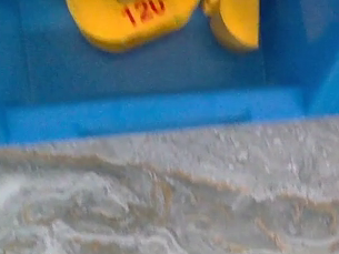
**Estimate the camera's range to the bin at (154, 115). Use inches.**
7.6 in

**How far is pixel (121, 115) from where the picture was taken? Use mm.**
193 mm

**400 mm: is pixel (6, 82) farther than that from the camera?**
no

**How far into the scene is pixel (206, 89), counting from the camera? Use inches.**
9.6 in

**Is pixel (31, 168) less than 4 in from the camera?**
no

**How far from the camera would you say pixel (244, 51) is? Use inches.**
9.5 in

